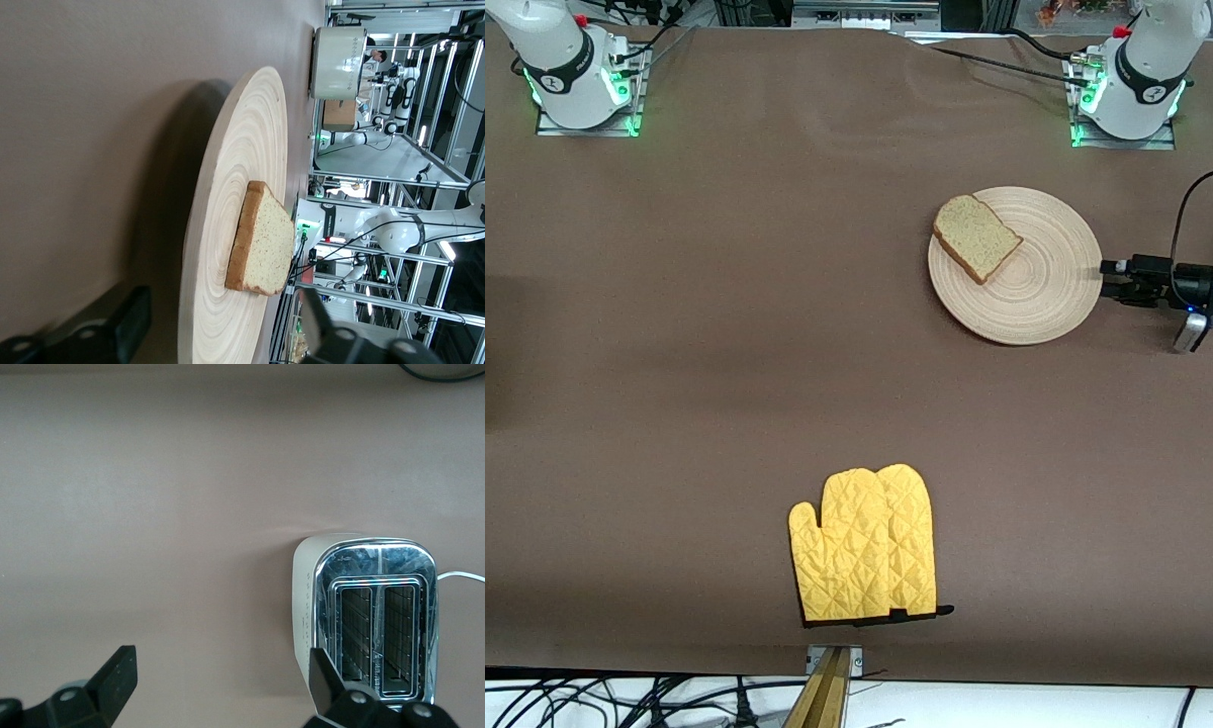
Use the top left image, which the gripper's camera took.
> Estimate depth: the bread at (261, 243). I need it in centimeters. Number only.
32.0
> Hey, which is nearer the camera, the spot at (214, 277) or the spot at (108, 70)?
spot at (108, 70)
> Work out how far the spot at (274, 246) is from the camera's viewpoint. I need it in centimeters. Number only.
35.1
